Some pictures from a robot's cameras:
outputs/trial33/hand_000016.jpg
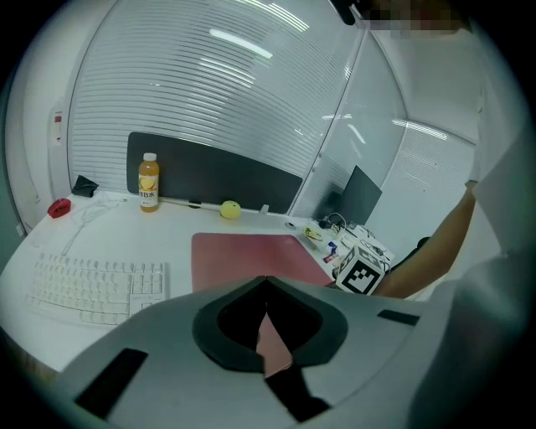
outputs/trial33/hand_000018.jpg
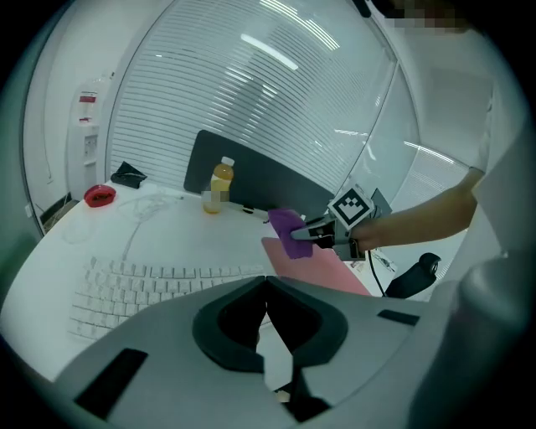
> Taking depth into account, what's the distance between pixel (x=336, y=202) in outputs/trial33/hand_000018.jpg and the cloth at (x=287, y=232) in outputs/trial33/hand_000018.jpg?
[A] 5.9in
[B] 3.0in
A
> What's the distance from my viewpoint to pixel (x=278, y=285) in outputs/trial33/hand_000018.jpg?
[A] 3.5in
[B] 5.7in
A
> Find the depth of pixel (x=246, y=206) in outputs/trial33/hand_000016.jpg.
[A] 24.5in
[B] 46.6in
A
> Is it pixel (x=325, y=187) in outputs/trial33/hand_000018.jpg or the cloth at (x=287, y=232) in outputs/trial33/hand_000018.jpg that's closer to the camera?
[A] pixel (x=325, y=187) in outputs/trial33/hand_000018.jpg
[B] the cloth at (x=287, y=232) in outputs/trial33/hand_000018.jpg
B
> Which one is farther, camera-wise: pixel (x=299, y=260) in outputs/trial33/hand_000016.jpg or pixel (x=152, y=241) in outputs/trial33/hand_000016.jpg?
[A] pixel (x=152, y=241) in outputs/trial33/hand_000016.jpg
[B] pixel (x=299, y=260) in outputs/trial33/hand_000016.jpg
B
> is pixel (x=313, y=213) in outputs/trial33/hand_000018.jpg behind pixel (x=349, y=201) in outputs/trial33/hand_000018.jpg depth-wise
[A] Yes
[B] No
A
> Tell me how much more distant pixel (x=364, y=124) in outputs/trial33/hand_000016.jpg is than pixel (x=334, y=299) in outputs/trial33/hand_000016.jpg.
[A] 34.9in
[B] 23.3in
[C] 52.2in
B
